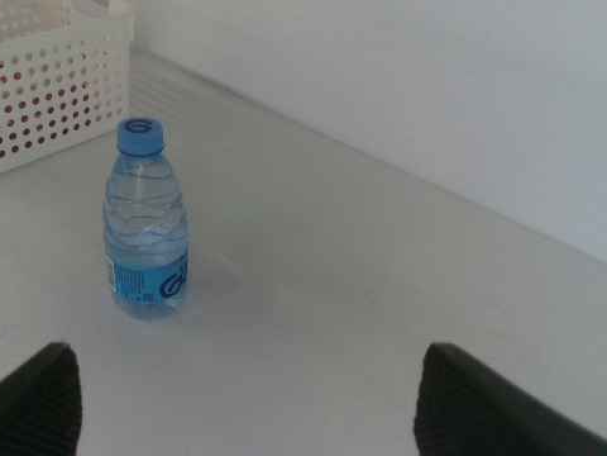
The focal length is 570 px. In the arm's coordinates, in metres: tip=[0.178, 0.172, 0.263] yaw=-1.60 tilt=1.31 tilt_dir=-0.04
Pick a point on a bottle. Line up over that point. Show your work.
Bottle: pixel (146, 228)
Spot straight below the gripper: below the image
Error right in the image ≈ -0.057 m
Error up in the image ≈ 0.256 m
Image right, in the arm's axes = (cos(yaw), sin(yaw)) = (cos(-1.60), sin(-1.60)) = (-0.029, -1.000)
Image up, in the arm's axes = (-sin(yaw), cos(yaw)) = (1.000, -0.029)
Move = error right × image right + error up × image up = -0.057 × (-0.029, -1.000) + 0.256 × (1.000, -0.029) = (0.258, 0.050) m
Target = tip + move = (0.178, 0.172) + (0.258, 0.050) = (0.436, 0.222) m
Distance to move = √(0.258² + 0.050²) = 0.263 m
Lined up to begin with (within 0.02 m)? 0.263 ≥ 0.02, so no
